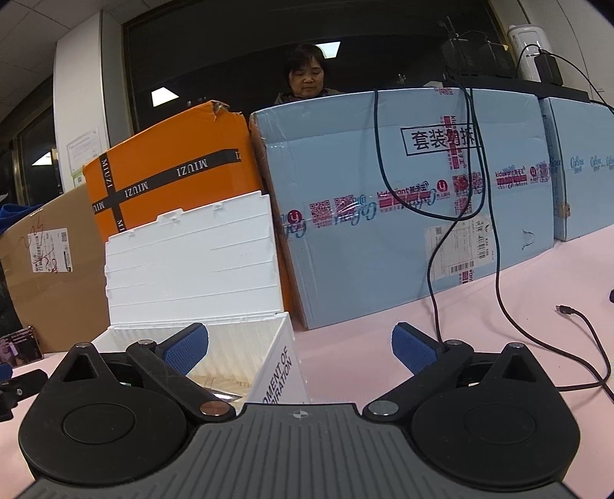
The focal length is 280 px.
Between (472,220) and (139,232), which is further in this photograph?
(472,220)

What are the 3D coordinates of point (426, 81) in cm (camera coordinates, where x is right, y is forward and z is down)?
(160.2, 280.9, -218.3)

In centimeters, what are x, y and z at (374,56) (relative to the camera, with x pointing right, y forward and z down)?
(93.8, 278.4, -245.1)

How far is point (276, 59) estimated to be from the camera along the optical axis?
2.73 metres

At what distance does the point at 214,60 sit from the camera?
2.49 m

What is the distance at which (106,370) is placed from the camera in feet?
0.21

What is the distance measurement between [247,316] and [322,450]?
0.18m

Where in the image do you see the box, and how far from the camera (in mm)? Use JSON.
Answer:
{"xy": [191, 269], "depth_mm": 241}

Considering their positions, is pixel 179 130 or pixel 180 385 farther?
pixel 179 130

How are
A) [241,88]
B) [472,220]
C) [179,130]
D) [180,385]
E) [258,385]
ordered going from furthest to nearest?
[241,88]
[472,220]
[179,130]
[258,385]
[180,385]

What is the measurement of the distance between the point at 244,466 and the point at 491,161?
1.440ft

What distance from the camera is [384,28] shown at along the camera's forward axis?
8.320 feet

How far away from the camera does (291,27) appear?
92.84 inches

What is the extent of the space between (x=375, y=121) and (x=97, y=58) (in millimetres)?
2141

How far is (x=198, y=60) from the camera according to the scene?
2376 mm

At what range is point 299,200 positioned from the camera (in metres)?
0.32

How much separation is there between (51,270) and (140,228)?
306 mm

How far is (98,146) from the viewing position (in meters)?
1.42
